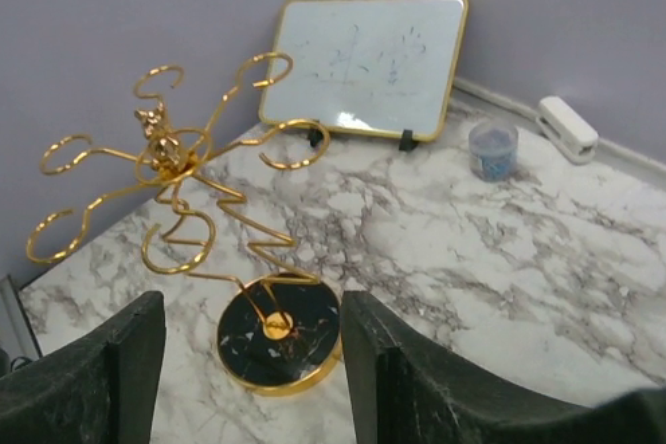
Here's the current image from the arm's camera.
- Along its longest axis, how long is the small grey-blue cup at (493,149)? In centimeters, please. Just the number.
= 8.2
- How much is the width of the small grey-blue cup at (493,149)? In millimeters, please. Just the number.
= 57
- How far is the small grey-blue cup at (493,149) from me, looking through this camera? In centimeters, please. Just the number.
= 65.4
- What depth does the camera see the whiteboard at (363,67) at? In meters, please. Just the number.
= 0.787
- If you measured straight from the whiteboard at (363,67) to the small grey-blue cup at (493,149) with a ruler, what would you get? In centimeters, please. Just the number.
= 24.0
